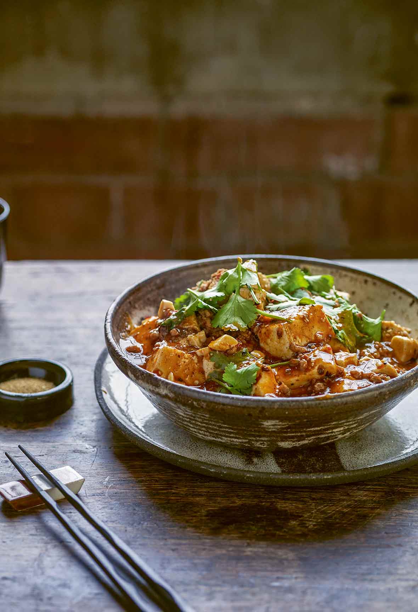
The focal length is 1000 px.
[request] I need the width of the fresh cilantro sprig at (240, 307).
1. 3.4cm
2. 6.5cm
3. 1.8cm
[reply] 1.
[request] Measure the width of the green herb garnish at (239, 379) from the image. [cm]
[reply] 2.1cm
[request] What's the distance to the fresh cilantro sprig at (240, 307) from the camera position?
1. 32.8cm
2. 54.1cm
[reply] 2.
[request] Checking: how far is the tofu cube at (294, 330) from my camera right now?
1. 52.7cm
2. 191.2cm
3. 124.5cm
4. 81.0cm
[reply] 1.
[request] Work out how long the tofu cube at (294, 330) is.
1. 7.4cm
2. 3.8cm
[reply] 2.
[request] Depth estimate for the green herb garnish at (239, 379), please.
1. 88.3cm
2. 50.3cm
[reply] 2.
